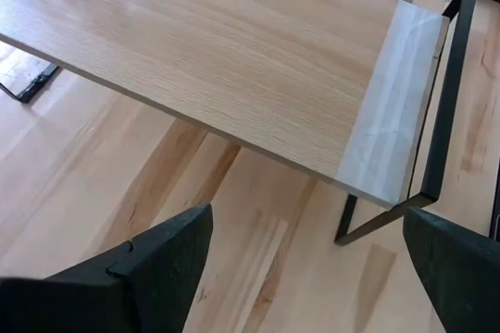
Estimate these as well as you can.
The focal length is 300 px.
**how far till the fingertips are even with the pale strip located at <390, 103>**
13.5 centimetres.

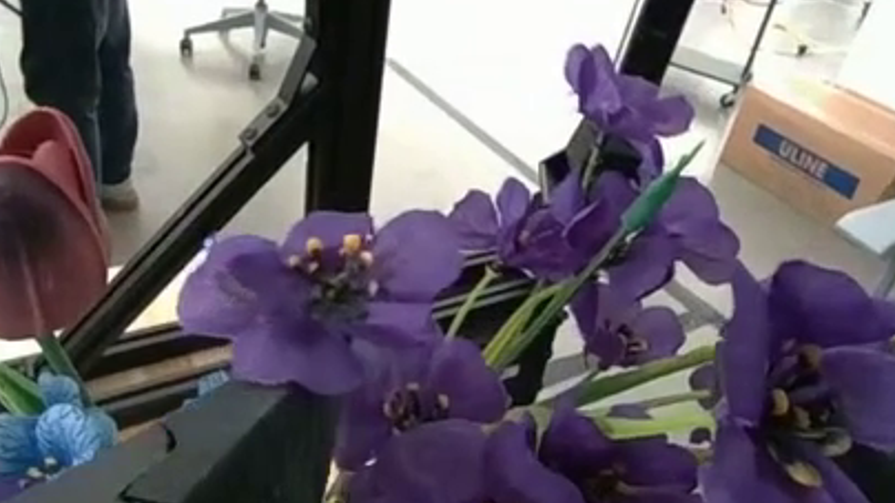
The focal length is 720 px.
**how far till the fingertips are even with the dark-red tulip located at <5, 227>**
2.9 centimetres.

